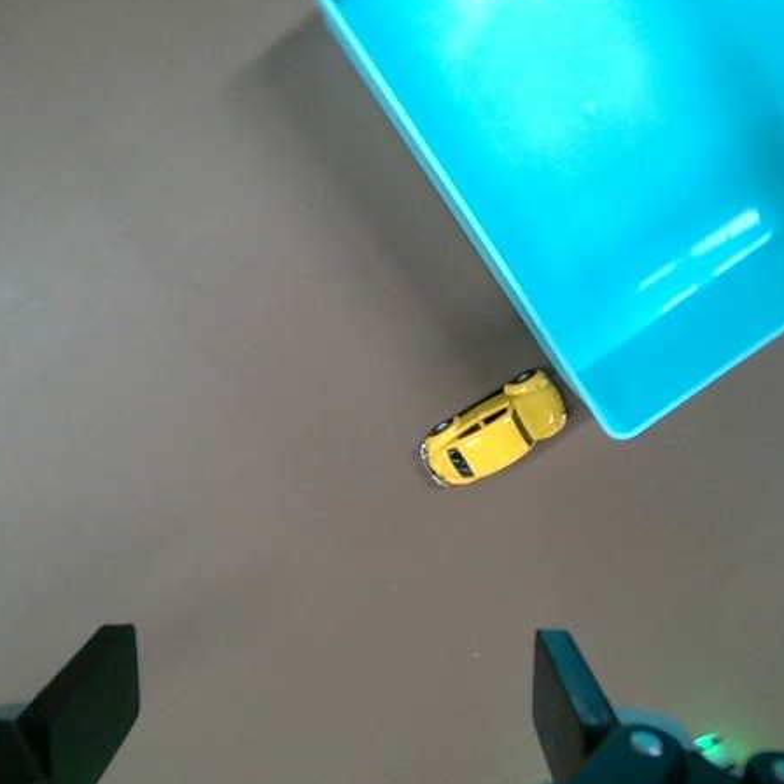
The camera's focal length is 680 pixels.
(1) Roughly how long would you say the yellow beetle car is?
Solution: Approximately 0.110m.
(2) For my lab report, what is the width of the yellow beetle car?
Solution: Approximately 0.048m.
